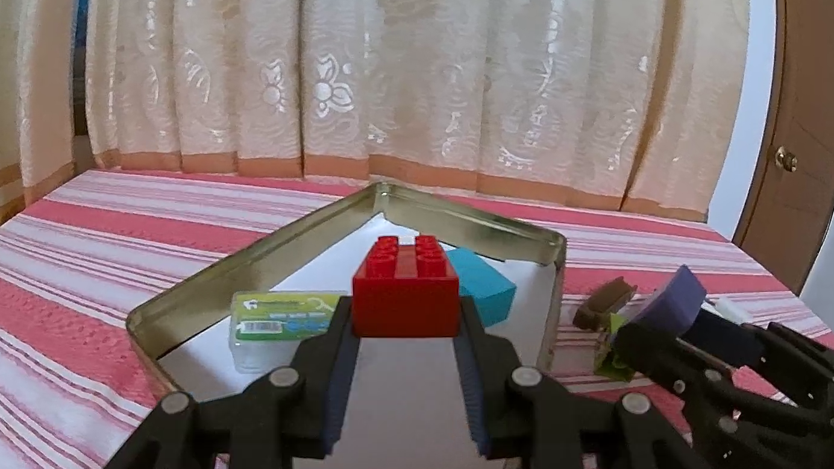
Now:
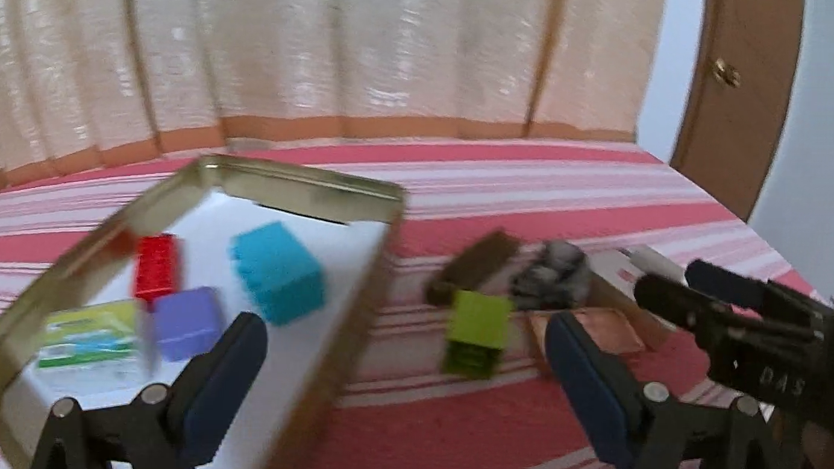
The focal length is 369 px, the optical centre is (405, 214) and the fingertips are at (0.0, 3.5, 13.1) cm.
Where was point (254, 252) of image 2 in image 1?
[457, 266]
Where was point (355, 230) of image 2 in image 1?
[511, 266]
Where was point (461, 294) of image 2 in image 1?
[611, 320]
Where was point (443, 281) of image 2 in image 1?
[590, 311]
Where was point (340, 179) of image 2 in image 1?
[508, 223]
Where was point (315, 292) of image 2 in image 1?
[505, 305]
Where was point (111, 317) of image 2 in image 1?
[321, 303]
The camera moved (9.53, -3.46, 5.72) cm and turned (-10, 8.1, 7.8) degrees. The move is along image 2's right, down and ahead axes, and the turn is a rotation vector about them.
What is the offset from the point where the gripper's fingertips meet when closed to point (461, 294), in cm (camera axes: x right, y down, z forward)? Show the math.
In image 1: (611, 320)
Lens distortion: too large to triangulate
Estimated depth ≈ 20.9 cm
Right of the camera = (x - centre x) * depth / focal length = (461 - 405) * 20.9 / 369 = 3.2 cm
Down from the camera = (y - centre y) * depth / focal length = (294 - 214) * 20.9 / 369 = 4.5 cm
Offset = (right, down, depth) - fingertips = (3.2, 4.5, 20.9) - (0.0, 3.5, 13.1) = (3.2, 1.0, 7.8) cm
Between the fingers? no
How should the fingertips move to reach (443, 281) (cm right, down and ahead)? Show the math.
In image 1: (590, 311)
Lens distortion: too large to triangulate
Estimated depth ≈ 24.1 cm
Right of the camera = (x - centre x) * depth / focal length = (443 - 405) * 24.1 / 369 = 2.5 cm
Down from the camera = (y - centre y) * depth / focal length = (281 - 214) * 24.1 / 369 = 4.4 cm
Offset = (right, down, depth) - fingertips = (2.5, 4.4, 24.1) - (0.0, 3.5, 13.1) = (2.5, 0.9, 11.0) cm
Between the fingers? no
